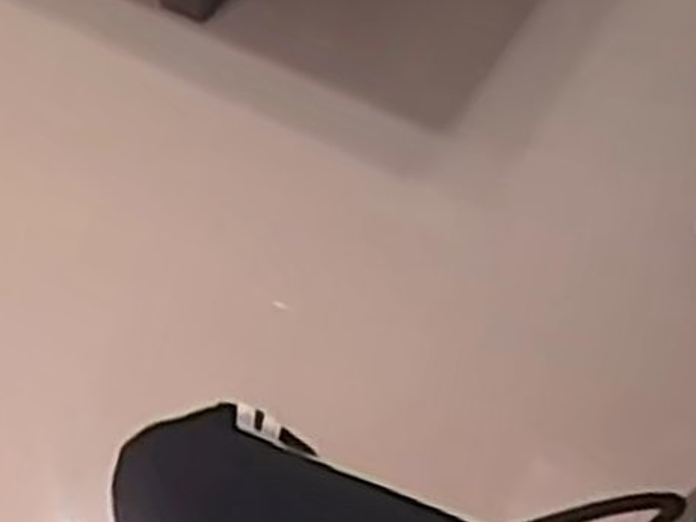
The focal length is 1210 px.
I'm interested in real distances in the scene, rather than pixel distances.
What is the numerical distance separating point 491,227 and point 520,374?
20.3 cm

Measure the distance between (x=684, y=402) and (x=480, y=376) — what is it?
23.1 centimetres

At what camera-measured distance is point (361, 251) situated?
1.50 metres

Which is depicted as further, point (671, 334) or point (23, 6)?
point (23, 6)

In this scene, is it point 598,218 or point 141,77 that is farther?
point 141,77

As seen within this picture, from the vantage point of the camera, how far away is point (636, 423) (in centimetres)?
149.7

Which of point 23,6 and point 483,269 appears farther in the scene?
point 23,6

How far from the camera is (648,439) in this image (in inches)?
59.13

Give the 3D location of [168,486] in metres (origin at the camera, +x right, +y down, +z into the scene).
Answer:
(-0.094, 0.117, 0.627)

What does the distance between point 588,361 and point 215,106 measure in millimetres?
557

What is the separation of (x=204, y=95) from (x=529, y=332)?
1.660ft

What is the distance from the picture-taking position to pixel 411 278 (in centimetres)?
149.4

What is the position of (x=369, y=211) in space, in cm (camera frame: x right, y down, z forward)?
(2.4, -6.0, 147.4)

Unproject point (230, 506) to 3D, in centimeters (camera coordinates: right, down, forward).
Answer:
(-6.0, 12.4, 61.4)

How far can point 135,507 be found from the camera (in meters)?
0.64

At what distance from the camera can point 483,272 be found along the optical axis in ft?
4.72

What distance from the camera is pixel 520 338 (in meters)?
1.47

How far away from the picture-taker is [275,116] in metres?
1.52

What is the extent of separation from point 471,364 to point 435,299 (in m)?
0.09

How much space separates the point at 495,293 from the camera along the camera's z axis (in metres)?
1.45

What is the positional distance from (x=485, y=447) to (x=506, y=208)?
0.33 m
